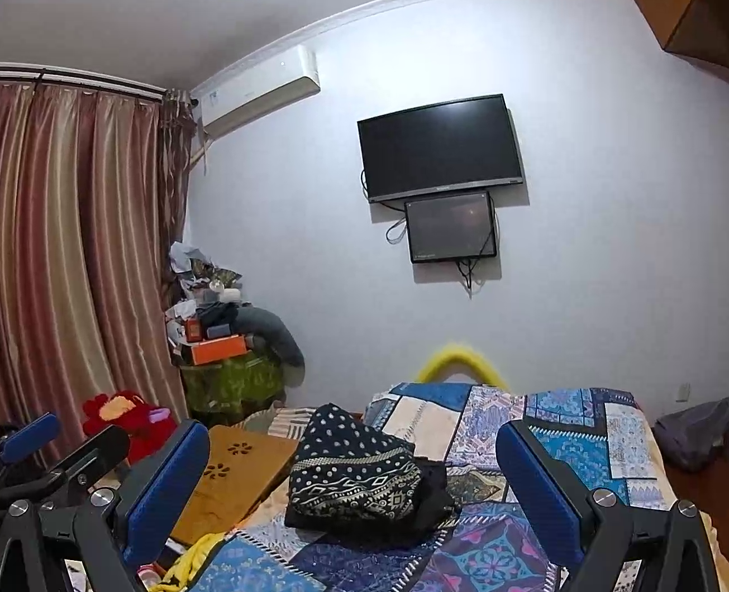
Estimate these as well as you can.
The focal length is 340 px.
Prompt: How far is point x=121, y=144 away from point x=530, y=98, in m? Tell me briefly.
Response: It's about 2.27 metres.

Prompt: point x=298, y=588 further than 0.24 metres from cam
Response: Yes

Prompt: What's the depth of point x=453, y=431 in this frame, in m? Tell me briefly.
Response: Looks like 0.78 metres.

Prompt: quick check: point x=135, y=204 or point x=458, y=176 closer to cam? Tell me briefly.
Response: The nearer one is point x=458, y=176.

